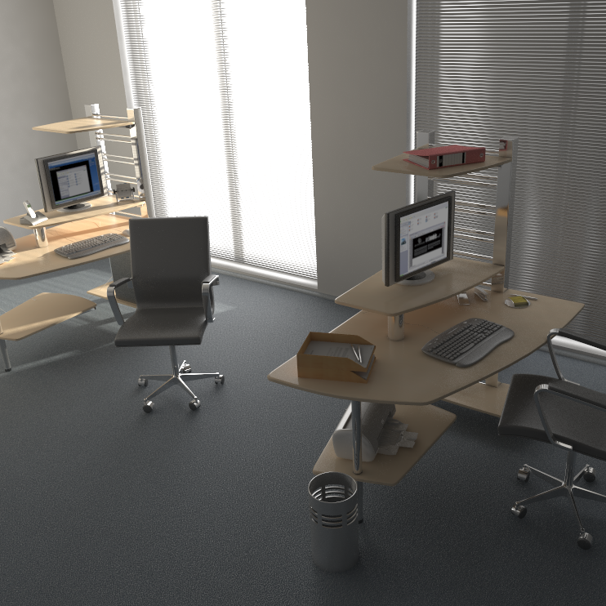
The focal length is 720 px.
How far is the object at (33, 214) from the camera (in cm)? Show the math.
Edges: (20, 219), (47, 219)
Real span ≈ 18.7 cm
Apparent span = 47 − 20 = 27 px
Depth = focal length × real span / apparent span = 720 × 18.7 / 27 = 498.7 cm
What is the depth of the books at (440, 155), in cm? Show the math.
Edges: (408, 159), (485, 148)
Real span ≈ 39.4 cm
Apparent span = √((485 − 408)² + (159 − 148)²) = 78 px
Depth = focal length × real span / apparent span = 720 × 39.4 / 78 = 363.7 cm
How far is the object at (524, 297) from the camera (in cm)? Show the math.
Edges: (510, 295), (537, 299)
Real span ≈ 14.6 cm
Apparent span = √((537 − 510)² + (299 − 295)²) = 27 px
Depth = focal length × real span / apparent span = 720 × 14.6 / 27 = 389.3 cm
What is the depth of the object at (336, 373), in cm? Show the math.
Edges: (297, 375), (373, 365)
Real span ≈ 34.0 cm
Apparent span = √((373 − 297)² + (375 − 365)²) = 77 px
Depth = focal length × real span / apparent span = 720 × 34.0 / 77 = 317.9 cm
